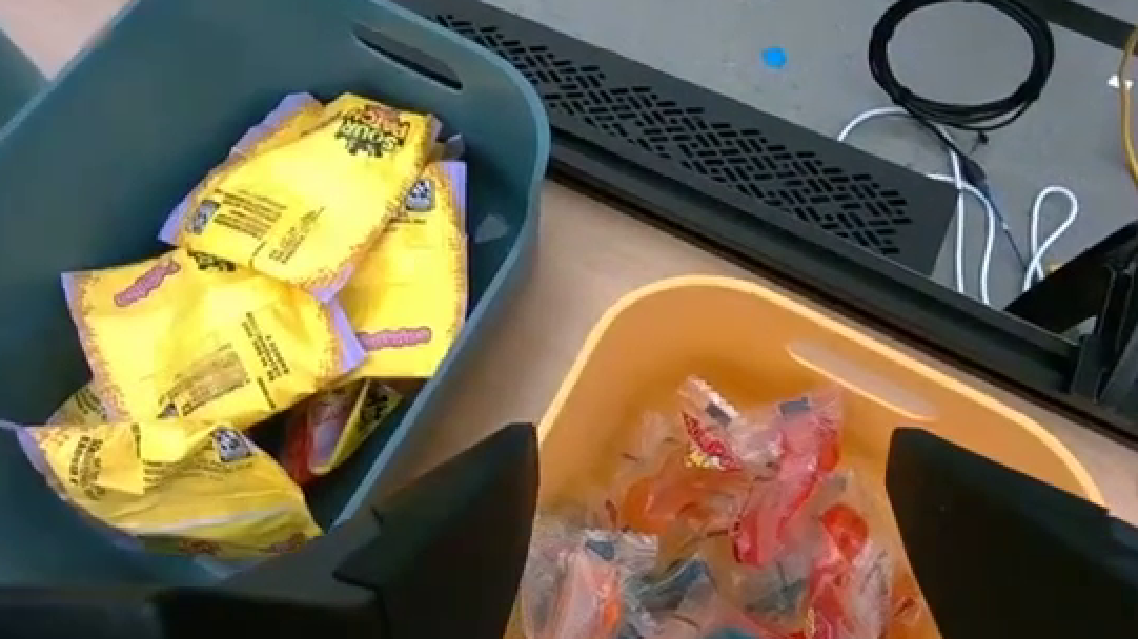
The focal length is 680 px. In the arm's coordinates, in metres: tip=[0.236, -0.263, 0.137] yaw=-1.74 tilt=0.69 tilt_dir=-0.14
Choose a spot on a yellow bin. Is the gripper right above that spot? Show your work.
Yellow bin: at (840, 347)
Where the gripper would land: (696, 507)
Offset right in the image ≈ 0.038 m
Offset up in the image ≈ 0.038 m
Image right, in the arm's axes = (cos(yaw), sin(yaw)) = (cos(-1.74), sin(-1.74)) = (-0.168, -0.986)
Image up, in the arm's axes = (-sin(yaw), cos(yaw)) = (0.986, -0.168)
Move = offset right × image right + offset up × image up = 0.038 × (-0.168, -0.986) + 0.038 × (0.986, -0.168) = (0.031, -0.044) m
New position = tip + move = (0.236, -0.263) + (0.031, -0.044) = (0.267, -0.307) m
Length of the move = √(0.031² + (-0.044)²) = 0.054 m
Lined up (within 0.02 m)? 0.054 ≥ 0.02, so no
